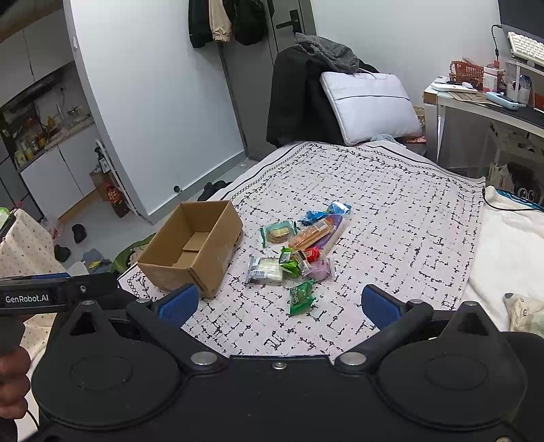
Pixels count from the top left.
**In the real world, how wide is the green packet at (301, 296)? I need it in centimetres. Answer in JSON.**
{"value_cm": 4.0}

